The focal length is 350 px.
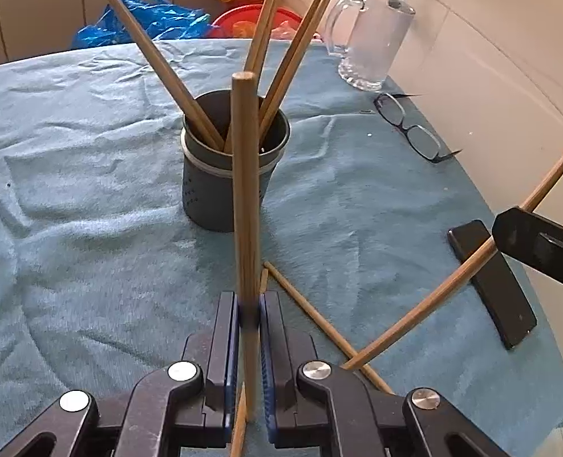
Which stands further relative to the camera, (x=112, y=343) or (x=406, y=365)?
(x=406, y=365)

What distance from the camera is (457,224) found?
0.406 meters

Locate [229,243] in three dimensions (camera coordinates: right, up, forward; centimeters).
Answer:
(-4.6, -1.4, 31.0)

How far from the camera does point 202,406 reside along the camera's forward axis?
0.074 m

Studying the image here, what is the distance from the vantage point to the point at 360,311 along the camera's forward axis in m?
0.307

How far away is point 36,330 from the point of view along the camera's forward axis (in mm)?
218

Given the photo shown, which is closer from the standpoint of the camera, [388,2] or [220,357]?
[220,357]

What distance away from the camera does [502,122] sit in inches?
20.07

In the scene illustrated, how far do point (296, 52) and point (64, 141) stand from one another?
0.265 metres

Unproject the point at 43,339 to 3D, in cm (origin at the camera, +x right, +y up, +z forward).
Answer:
(-18.2, -8.9, 21.6)

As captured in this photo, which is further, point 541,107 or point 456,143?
point 456,143

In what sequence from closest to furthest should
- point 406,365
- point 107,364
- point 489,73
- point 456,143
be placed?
point 107,364 → point 406,365 → point 489,73 → point 456,143

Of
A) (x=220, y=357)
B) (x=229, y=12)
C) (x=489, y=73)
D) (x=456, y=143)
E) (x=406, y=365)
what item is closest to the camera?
(x=220, y=357)

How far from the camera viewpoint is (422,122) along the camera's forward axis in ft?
1.680

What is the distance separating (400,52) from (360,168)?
450 millimetres

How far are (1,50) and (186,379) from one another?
62.42 inches

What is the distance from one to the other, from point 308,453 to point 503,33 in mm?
655

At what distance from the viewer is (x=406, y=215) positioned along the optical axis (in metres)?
0.389

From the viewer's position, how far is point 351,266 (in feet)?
1.085

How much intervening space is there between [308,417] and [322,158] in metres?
0.356

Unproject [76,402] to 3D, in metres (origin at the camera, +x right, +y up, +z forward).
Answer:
(-0.045, -0.041, 0.063)

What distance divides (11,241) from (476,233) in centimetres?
50.9

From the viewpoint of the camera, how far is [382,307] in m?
0.315
